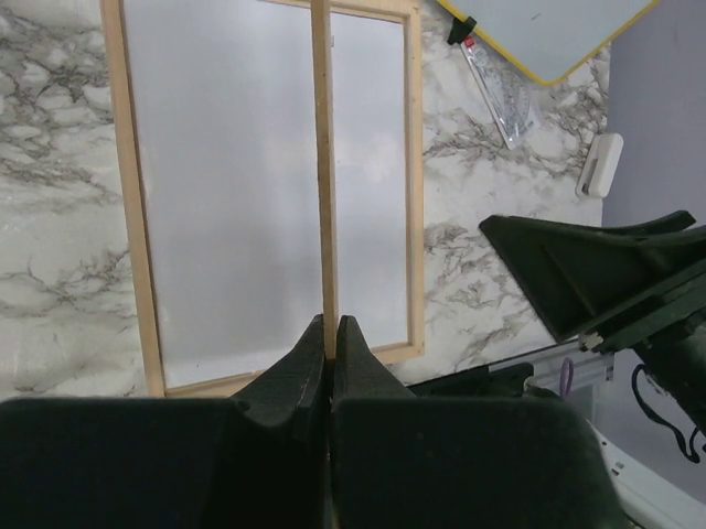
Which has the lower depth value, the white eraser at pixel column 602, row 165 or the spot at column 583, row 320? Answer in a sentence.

Of the white eraser at pixel column 602, row 165 and the spot at column 583, row 320, the lower depth value goes to the spot at column 583, row 320.

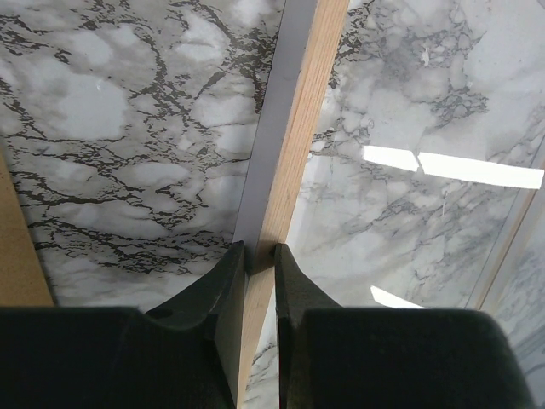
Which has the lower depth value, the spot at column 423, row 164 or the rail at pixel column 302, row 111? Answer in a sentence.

Of the spot at column 423, row 164 and the rail at pixel column 302, row 111, the lower depth value goes to the rail at pixel column 302, row 111.

